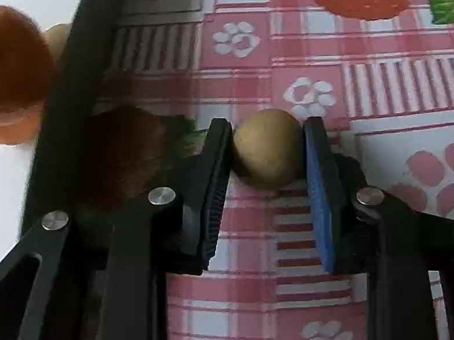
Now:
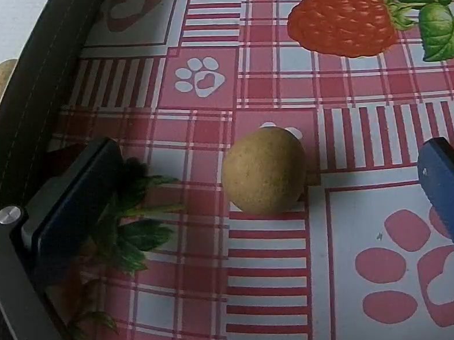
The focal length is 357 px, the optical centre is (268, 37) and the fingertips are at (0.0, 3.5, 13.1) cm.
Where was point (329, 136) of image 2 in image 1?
[355, 88]
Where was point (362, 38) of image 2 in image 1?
[378, 3]
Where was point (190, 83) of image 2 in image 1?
[228, 45]
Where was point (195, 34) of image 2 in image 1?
[228, 1]
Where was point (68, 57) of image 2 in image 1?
[108, 25]
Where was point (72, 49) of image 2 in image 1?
[111, 17]
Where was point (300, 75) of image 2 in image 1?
[326, 36]
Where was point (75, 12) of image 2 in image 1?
out of view
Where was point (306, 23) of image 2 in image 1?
out of view
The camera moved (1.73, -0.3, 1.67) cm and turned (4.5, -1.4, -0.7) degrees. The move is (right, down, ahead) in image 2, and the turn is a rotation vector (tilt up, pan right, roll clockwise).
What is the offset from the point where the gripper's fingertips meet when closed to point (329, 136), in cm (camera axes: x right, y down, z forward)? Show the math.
In image 1: (355, 88)
Lens distortion: small
Without the rotation = (355, 88) rotated by (-4.5, 1.4, 0.7) degrees = (365, 119)
Shift in x = 365 - 329 = 36 px
Pixels from centre = 365 - 268 = 97 px
Depth = (focal length × move right - pixels from centre × move ahead) / shift = (357 × 1.73 - 97 × 1.67) / 36 = (617.61 - 161.99) / 36 = 455.62 / 36 = 12.7 cm
Right of the camera ≈ 2.3 cm
Down from the camera ≈ 3.6 cm
From the fingertips = (right, down, depth) - fingertips = (2.3, 3.6, 12.7) - (0.0, 3.5, 13.1) = (2.3, 0.1, -0.4) cm
Is that point where the fingertips would close? maybe
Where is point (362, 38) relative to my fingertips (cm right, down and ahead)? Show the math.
In image 1: (378, 3)
Lens distortion: too large to triangulate
Depth ≈ 14.7 cm
Right of the camera = (x - centre x) × depth / focal length = (362 - 268) × 14.7 / 357 = 3.9 cm
Down from the camera = (y - centre y) × depth / focal length = (38 - 37) × 14.7 / 357 = 0.0 cm
From the fingertips = (right, down, depth) - fingertips = (3.9, 0.0, 14.7) - (0.0, 3.5, 13.1) = (3.9, -3.5, 1.6) cm
Is that point where the fingertips would close? no
